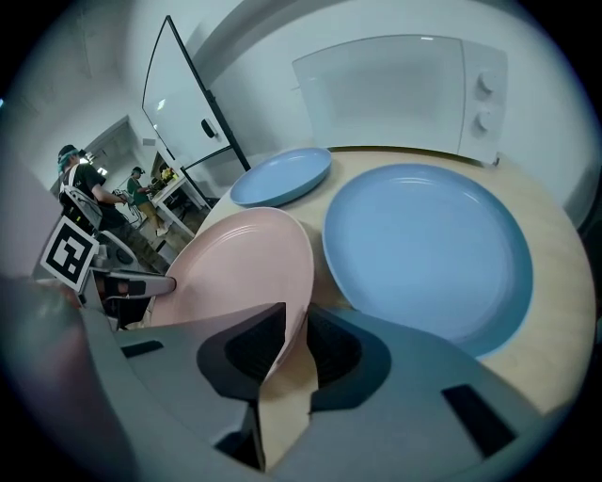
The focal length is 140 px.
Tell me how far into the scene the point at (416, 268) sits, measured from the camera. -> 11.7 cm.
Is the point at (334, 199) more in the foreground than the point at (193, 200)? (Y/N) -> Y.
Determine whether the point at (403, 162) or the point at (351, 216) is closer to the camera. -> The point at (351, 216).
